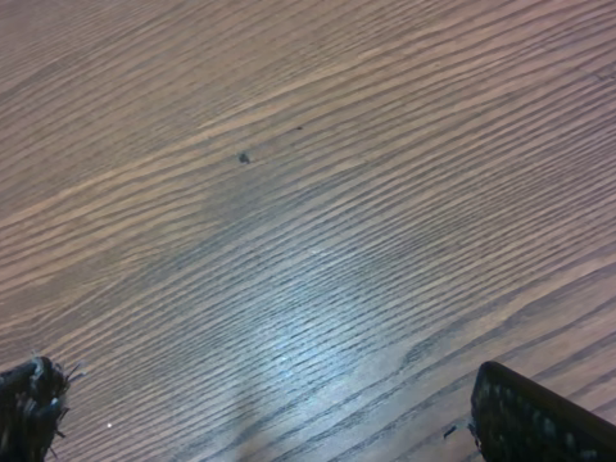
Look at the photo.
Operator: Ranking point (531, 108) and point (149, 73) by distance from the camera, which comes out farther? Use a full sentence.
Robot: Checking point (531, 108) against point (149, 73), the farther from the camera turns out to be point (149, 73).
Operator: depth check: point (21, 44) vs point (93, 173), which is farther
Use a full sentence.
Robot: Of point (21, 44) and point (93, 173), the more distant from the viewpoint is point (21, 44).
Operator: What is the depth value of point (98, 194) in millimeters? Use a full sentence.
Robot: The distance from the camera to point (98, 194) comes out to 239 millimetres.
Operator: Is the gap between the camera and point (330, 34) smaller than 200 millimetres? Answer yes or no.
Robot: No.
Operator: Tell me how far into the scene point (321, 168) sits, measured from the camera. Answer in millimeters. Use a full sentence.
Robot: In this image, the depth of point (321, 168) is roughly 228 millimetres.
